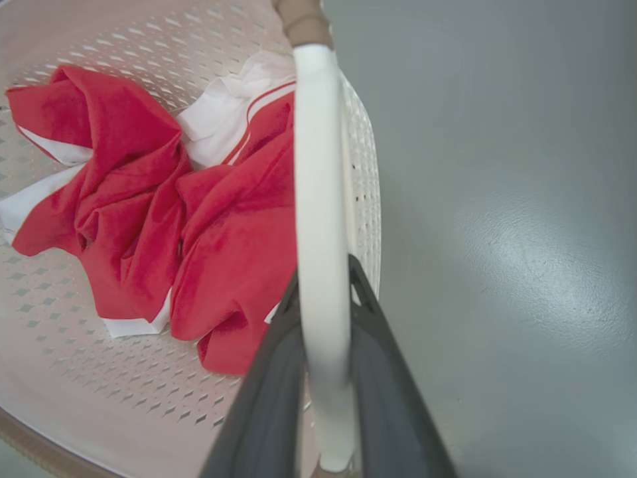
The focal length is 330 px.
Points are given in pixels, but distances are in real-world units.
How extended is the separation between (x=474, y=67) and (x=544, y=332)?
280 millimetres

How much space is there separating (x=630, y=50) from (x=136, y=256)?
462mm

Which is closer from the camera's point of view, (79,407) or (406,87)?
(79,407)

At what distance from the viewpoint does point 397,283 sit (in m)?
0.37

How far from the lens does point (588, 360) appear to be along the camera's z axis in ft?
1.00

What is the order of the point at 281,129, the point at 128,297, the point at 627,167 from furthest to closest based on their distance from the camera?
the point at 627,167 → the point at 128,297 → the point at 281,129

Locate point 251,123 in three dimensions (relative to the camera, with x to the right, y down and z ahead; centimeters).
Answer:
(-4.0, -7.0, 19.7)

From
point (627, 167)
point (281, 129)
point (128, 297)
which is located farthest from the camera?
point (627, 167)

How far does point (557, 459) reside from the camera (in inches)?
12.58

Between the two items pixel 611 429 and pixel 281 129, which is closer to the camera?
pixel 281 129

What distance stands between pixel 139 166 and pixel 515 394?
40.2cm

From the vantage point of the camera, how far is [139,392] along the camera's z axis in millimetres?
215

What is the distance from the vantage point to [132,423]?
0.631 feet

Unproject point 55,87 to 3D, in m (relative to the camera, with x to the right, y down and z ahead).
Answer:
(-0.161, -0.093, 0.191)

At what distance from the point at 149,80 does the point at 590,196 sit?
38.4 cm

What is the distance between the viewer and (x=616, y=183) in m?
0.29

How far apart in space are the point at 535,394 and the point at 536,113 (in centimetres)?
28.2

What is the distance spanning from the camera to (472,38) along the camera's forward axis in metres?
0.34

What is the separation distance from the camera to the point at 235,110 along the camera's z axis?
21.2 cm

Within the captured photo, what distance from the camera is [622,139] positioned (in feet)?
0.96

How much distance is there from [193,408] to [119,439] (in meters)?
0.04

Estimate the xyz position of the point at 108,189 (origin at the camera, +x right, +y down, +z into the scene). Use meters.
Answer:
(-0.138, -0.033, 0.211)
